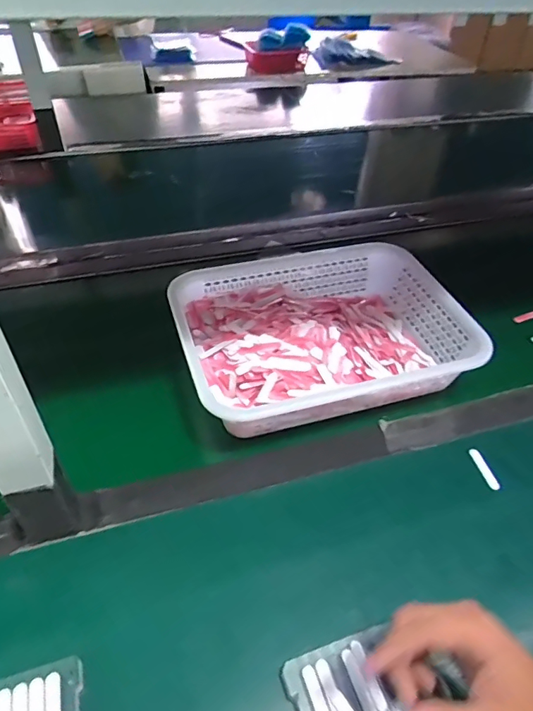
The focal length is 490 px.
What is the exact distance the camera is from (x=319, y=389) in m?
0.56

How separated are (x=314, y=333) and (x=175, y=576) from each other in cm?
31.5

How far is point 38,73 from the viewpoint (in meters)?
1.01

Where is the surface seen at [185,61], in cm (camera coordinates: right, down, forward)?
(-29.1, -106.0, 175.3)

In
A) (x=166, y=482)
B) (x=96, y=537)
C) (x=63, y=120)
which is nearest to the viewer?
(x=96, y=537)

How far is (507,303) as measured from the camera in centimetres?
109.7

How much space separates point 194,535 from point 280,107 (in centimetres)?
166.3

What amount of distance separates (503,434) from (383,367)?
16.6 centimetres

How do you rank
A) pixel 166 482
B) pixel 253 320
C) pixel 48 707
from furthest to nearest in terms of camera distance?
pixel 253 320
pixel 166 482
pixel 48 707

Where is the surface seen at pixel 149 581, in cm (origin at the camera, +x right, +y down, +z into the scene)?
(-11.0, 21.4, 46.0)

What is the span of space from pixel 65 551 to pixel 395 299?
556 mm

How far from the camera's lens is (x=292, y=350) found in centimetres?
59.1

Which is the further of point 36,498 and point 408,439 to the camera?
point 408,439

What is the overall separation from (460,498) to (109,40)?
78.85 inches

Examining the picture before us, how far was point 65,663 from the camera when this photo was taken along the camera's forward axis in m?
0.40

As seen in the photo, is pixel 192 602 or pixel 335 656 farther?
pixel 192 602

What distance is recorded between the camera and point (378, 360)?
0.65 m

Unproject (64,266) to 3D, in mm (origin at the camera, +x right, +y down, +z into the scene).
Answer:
(-340, -150, 819)

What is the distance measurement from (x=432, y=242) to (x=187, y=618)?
96.8cm

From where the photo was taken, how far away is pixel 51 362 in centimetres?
71.6

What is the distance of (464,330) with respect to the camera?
635 millimetres

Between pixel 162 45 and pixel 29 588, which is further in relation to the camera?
pixel 162 45

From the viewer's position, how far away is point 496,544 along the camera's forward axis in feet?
1.70
